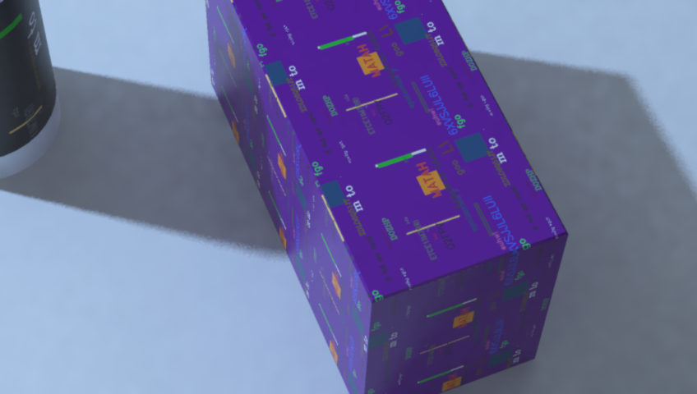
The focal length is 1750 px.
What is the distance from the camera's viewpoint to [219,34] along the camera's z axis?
0.661 metres

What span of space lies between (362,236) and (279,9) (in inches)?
3.78

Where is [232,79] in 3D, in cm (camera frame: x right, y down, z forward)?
(-4.4, -4.5, 66.4)

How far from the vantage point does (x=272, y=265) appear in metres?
0.671

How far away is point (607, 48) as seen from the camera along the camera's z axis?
0.728m

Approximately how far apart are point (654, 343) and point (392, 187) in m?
0.140

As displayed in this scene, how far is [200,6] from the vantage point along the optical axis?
28.88 inches

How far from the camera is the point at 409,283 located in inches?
22.05

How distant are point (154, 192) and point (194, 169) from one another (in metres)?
0.018

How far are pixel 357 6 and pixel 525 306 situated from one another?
0.121 meters

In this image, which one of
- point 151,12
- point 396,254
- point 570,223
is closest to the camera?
point 396,254

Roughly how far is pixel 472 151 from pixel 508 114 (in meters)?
0.126

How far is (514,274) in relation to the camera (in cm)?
58.2

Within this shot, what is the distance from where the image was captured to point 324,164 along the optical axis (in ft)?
1.911

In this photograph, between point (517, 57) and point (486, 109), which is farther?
point (517, 57)

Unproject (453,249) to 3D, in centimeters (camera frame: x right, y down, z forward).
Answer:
(3.4, 1.7, 56.7)

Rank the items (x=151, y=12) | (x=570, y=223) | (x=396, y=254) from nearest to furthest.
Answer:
(x=396, y=254), (x=570, y=223), (x=151, y=12)

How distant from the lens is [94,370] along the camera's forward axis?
0.646 metres

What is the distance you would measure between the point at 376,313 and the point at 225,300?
0.112 metres

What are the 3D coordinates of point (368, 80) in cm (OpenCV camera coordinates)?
(0.7, -4.0, 60.1)

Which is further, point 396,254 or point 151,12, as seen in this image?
point 151,12

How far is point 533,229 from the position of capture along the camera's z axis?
57.2 centimetres

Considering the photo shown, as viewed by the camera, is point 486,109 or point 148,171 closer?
point 486,109
